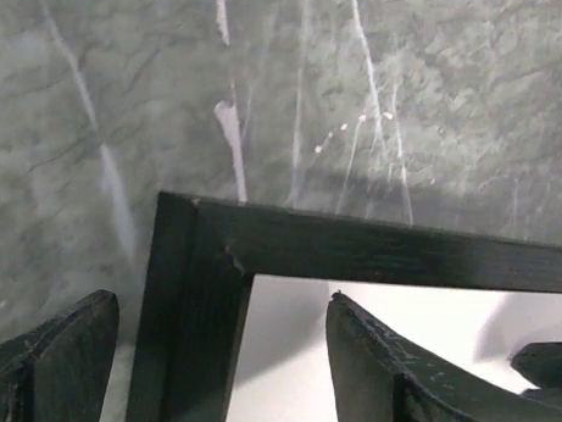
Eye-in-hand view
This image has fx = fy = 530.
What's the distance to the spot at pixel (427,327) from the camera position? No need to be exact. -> 0.19 m
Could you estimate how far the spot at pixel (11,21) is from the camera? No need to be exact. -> 0.13 m
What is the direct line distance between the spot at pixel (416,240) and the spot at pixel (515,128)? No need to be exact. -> 0.09 m
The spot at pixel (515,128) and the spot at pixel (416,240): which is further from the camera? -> the spot at pixel (515,128)
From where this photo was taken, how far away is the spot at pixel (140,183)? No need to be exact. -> 0.15 m
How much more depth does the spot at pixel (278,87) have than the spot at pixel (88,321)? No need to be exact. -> 0.05 m
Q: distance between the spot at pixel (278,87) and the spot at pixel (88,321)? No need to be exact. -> 0.09 m
